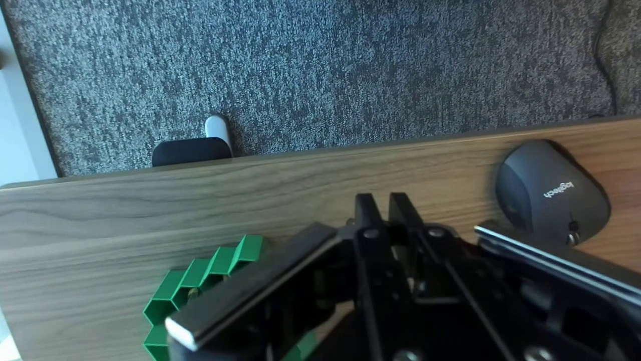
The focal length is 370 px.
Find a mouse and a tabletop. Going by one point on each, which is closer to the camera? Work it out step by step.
Mouse: at (551, 192), depth ~ 27.0 cm
Tabletop: at (125, 216), depth ~ 29.9 cm
Depths: 27.0 < 29.9
Closer: mouse
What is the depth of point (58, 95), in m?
0.955
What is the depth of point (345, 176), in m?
0.297
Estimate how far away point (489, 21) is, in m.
0.951
